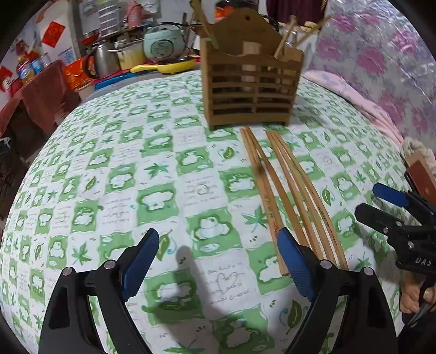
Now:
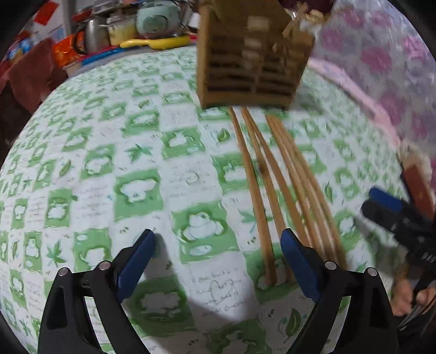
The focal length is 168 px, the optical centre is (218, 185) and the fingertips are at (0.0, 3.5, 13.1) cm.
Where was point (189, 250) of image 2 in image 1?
[200, 248]
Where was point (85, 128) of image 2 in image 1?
[107, 149]
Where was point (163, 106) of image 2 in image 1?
[176, 129]
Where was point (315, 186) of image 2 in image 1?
[313, 191]
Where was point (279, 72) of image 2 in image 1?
[276, 90]
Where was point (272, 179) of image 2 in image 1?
[272, 187]
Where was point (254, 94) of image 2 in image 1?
[255, 113]
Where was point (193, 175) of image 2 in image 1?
[203, 187]
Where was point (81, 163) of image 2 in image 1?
[105, 179]
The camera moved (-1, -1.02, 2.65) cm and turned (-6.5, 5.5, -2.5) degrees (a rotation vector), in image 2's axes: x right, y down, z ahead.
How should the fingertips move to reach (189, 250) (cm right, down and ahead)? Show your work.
Match in image 1: (200, 248)
Lens distortion: too large to triangulate
Estimated depth ≈ 11.4 cm
Right of the camera ≈ -2.1 cm
Down from the camera ≈ 4.7 cm
From the fingertips = (right, down, depth) − fingertips = (-2.1, 4.7, 11.4) − (0.0, 3.5, 13.1) = (-2.1, 1.2, -1.7) cm
Would closing now pinch that exact spot? maybe
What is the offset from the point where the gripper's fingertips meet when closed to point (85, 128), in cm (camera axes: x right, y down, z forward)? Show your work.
Match in image 1: (107, 149)
Lens distortion: too large to triangulate
Estimated depth ≈ 16.7 cm
Right of the camera ≈ -18.4 cm
Down from the camera ≈ -7.9 cm
From the fingertips = (right, down, depth) − fingertips = (-18.4, -7.9, 16.7) − (0.0, 3.5, 13.1) = (-18.4, -11.4, 3.6) cm
Would closing now pinch that exact spot? no
